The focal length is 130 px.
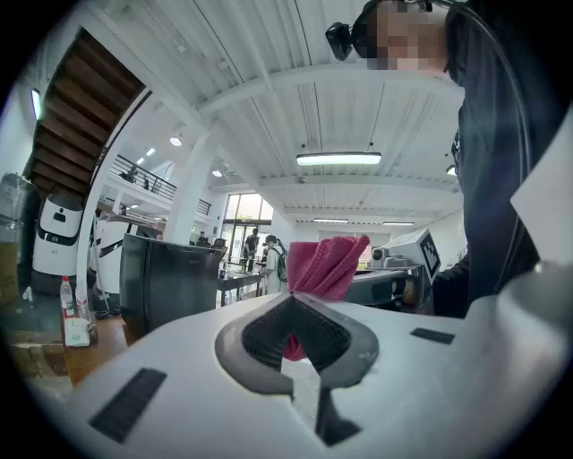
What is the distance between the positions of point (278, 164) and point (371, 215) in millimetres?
3251

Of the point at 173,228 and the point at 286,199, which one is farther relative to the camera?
the point at 286,199

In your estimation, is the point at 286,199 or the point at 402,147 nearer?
the point at 402,147

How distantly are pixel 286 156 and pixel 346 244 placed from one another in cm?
246.1

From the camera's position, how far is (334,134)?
163.3cm

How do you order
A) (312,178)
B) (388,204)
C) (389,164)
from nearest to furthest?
(389,164), (312,178), (388,204)

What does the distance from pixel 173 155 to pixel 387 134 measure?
8.051 metres

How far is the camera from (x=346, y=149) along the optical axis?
1.869m

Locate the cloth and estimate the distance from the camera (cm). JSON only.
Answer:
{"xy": [324, 264], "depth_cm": 11.9}

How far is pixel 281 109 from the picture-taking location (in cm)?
136.8

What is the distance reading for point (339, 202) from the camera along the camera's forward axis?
3.824 meters

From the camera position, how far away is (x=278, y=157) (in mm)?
2277

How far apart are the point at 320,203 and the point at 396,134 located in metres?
2.878

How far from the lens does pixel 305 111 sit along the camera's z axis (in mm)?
1363

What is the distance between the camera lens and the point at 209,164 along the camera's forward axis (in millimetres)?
1523

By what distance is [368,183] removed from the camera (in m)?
2.366

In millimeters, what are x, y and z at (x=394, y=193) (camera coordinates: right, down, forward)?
(2577, -814, 2810)

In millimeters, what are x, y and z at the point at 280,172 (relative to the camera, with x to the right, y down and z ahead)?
(-187, -1133, 2749)
